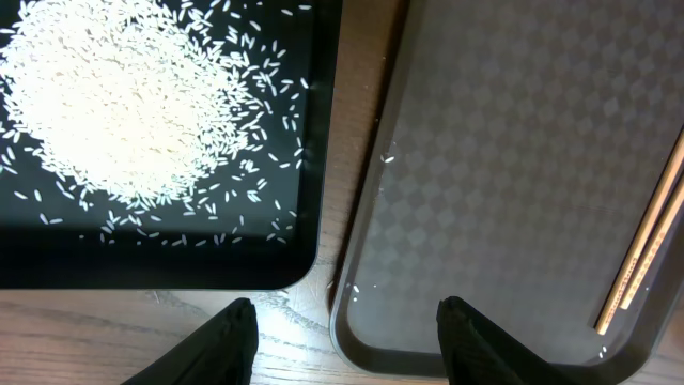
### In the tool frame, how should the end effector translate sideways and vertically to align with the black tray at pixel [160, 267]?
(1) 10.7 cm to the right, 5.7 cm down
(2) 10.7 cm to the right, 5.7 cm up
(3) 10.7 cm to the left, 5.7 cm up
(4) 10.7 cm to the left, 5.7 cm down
4

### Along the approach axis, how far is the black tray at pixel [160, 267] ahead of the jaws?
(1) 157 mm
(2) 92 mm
2

